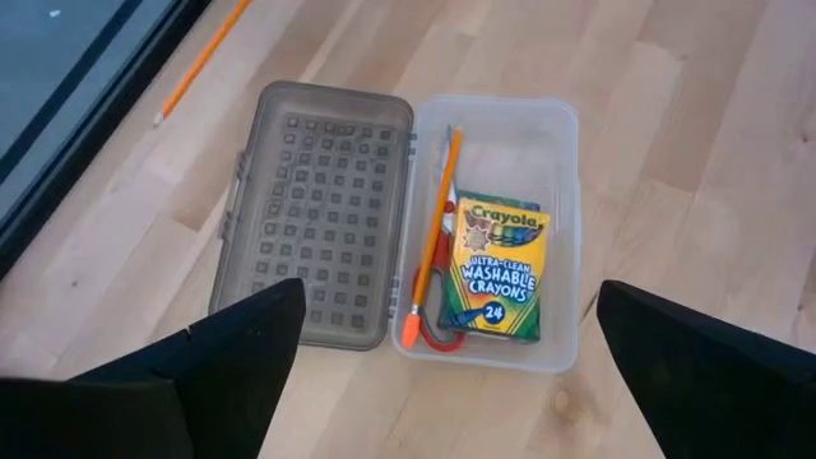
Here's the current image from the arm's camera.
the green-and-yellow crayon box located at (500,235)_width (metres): 0.07
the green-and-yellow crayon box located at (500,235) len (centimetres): 10
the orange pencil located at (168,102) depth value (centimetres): 41
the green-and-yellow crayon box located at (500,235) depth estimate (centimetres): 31
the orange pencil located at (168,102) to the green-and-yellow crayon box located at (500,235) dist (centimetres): 35
